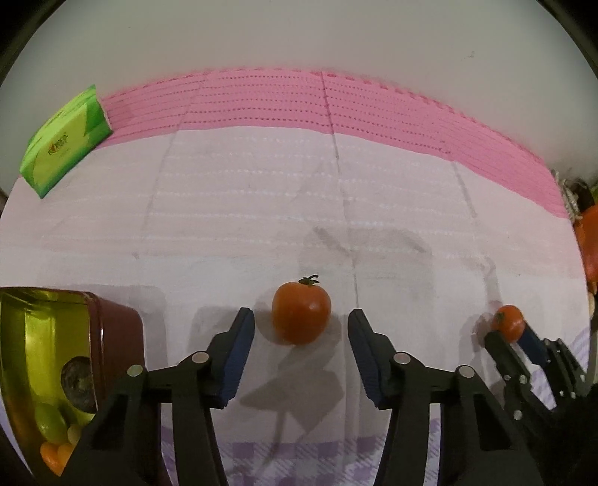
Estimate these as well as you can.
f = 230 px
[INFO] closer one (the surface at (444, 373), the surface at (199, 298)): surface at (444, 373)
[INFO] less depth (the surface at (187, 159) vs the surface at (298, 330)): surface at (298, 330)
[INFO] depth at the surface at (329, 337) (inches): 5.1
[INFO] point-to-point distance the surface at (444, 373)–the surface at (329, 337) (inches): 2.9
